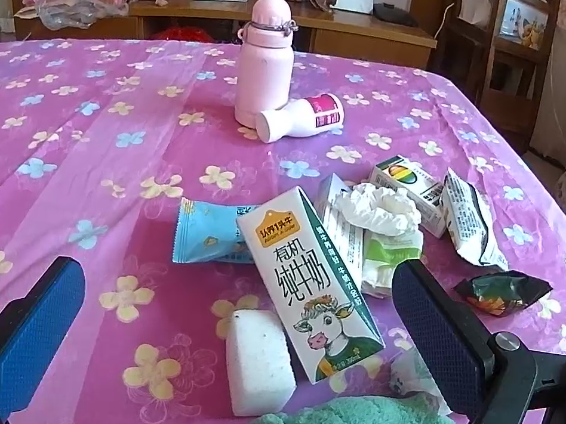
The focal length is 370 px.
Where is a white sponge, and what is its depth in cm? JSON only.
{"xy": [261, 379], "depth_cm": 17.1}
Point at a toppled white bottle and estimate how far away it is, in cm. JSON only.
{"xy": [314, 115], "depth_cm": 44.4}
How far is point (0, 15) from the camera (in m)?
1.645
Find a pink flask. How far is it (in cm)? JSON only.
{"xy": [265, 64], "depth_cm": 42.9}
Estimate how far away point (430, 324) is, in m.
0.083
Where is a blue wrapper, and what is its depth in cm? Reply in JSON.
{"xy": [208, 234], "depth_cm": 28.8}
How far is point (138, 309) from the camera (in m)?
0.246
